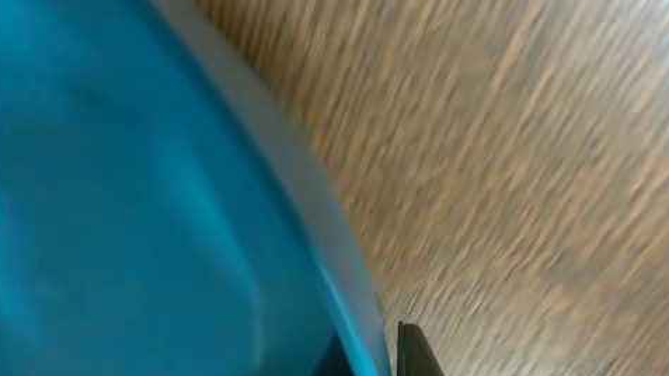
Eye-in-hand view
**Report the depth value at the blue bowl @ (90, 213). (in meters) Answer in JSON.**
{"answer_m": 0.114}

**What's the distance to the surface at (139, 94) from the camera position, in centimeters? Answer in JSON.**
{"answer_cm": 9.8}

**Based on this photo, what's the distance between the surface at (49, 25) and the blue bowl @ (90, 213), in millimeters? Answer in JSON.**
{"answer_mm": 43}

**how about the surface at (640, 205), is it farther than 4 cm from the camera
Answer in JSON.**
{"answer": true}

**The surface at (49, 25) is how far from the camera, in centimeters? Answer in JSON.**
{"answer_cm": 9.7}

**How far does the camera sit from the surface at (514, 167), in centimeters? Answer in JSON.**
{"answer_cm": 8.9}

